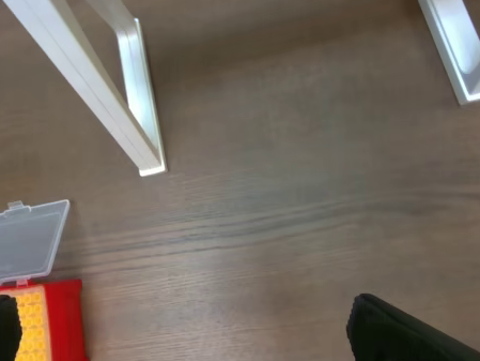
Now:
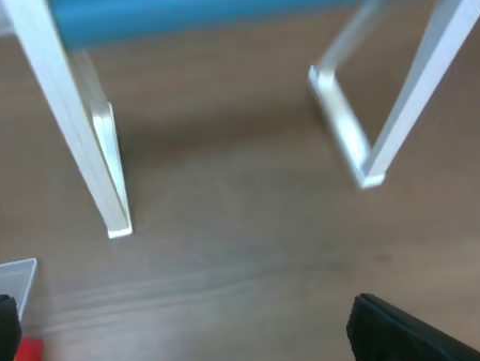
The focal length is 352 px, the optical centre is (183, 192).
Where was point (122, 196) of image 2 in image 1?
[150, 130]
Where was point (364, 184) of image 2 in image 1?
[468, 100]
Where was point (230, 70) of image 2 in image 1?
out of view
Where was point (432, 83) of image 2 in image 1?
out of view
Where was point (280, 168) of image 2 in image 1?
[347, 85]
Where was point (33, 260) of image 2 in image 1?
[66, 202]
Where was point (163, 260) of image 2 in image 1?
[199, 201]
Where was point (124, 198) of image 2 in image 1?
[154, 132]
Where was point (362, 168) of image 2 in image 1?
[467, 80]
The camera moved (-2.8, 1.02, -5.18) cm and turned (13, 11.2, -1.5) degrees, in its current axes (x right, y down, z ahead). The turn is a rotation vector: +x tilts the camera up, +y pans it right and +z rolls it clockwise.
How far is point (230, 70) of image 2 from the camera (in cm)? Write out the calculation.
In image 1: out of view, so can't triangulate
Depth by eye ≈ 46.5 cm
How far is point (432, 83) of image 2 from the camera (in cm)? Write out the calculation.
In image 1: out of view, so can't triangulate
Depth by eye ≈ 28.1 cm
